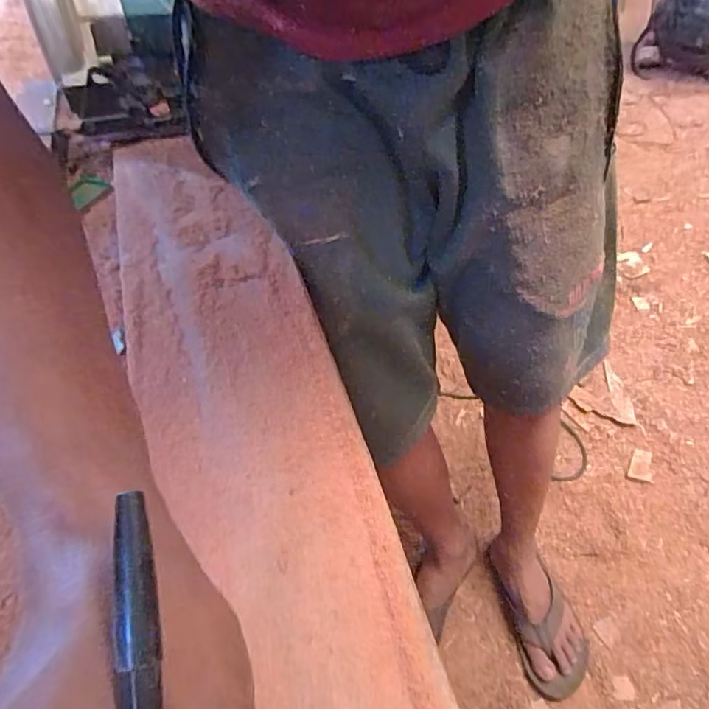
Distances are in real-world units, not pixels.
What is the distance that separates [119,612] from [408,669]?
0.478ft

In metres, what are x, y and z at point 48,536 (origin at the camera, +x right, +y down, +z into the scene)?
(-0.083, 0.052, 0.165)

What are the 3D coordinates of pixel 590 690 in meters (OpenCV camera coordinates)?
(0.384, 0.545, 0.787)

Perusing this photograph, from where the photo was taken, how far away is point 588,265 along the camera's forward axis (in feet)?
1.675

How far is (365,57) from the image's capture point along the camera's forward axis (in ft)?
1.307

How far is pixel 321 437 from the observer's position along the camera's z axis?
0.320m

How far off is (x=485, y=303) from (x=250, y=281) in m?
0.233

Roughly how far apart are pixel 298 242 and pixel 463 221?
0.149 meters

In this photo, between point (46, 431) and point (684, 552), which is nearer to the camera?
point (46, 431)

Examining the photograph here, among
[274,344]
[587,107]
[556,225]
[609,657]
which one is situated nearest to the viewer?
[274,344]

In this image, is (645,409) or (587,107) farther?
(645,409)

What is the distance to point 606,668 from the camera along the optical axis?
798mm

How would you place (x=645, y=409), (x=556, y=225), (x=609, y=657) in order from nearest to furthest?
(x=556, y=225)
(x=609, y=657)
(x=645, y=409)

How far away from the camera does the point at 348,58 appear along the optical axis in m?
0.401

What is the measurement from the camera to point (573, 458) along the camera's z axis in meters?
1.049

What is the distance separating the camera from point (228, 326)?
394mm

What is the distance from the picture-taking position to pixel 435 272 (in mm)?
545

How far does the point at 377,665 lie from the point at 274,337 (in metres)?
0.219

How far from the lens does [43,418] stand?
0.181m

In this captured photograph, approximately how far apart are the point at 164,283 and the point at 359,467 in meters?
0.220

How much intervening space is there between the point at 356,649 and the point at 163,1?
2.034 ft

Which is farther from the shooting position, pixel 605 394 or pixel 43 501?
pixel 605 394

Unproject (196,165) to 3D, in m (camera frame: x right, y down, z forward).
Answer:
(-0.133, -0.164, 0.543)
